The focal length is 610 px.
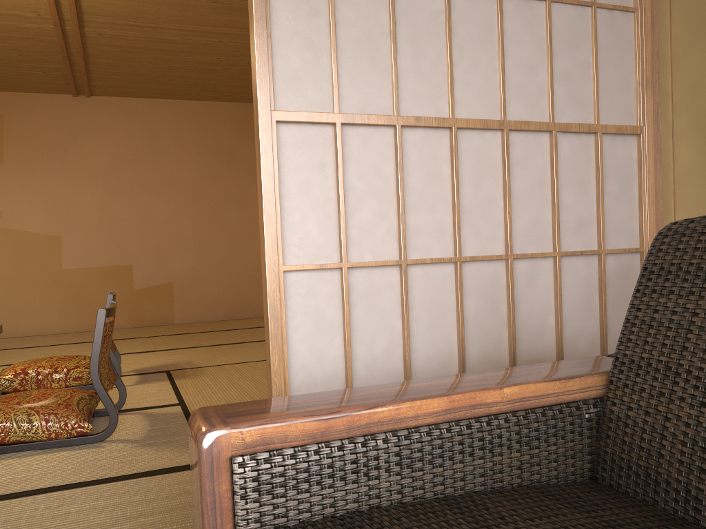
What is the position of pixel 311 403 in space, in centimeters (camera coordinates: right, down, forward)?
(-6, 17, 83)

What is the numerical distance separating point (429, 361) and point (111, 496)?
1299 millimetres

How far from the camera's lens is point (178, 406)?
304 centimetres

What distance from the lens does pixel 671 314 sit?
2.79ft

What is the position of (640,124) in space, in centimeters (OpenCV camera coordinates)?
(71, -38, 151)

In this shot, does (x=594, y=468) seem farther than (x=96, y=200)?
No

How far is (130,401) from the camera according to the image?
3187 mm

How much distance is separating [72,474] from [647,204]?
2010 millimetres

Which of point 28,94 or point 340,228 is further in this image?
point 28,94

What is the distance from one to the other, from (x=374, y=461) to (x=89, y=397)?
2.31 m

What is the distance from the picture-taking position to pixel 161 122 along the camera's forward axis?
266 inches

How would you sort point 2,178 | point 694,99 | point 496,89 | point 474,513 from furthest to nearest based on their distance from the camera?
point 2,178
point 496,89
point 694,99
point 474,513

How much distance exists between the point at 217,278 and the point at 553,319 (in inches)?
190

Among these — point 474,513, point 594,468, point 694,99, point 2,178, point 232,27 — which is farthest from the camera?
point 2,178

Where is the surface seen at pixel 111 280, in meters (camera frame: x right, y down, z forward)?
(-2.61, 0.04, 6.60)

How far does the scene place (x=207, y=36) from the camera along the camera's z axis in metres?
4.90

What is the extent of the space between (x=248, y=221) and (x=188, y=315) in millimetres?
1272

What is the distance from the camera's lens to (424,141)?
8.96ft

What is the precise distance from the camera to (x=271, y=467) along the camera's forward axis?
76cm

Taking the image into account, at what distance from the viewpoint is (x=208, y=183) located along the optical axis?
694 cm

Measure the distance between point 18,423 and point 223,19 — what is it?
333 cm

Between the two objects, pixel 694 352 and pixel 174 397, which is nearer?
pixel 694 352

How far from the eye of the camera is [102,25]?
458 centimetres
